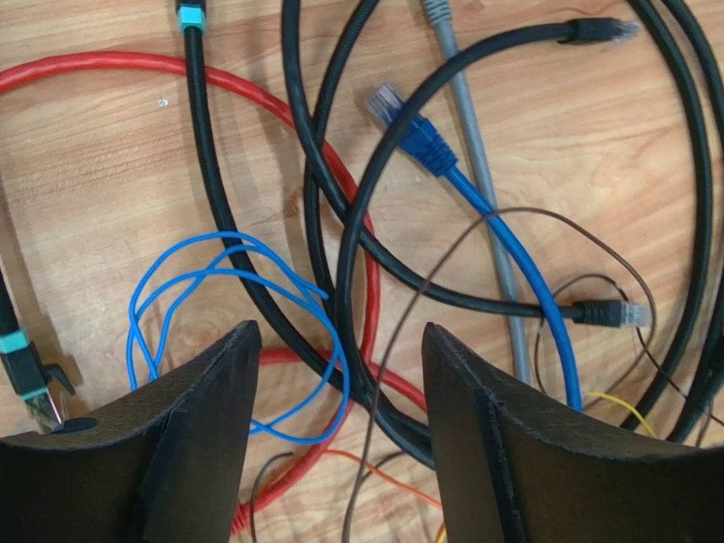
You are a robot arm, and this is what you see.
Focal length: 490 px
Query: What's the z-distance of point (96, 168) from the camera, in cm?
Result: 16.8cm
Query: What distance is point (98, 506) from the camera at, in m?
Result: 0.052m
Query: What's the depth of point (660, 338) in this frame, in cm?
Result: 25.5cm
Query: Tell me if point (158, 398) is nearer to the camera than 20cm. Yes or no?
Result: yes
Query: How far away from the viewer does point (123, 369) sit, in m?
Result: 0.177m
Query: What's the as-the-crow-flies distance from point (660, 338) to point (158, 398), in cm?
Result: 25.4cm
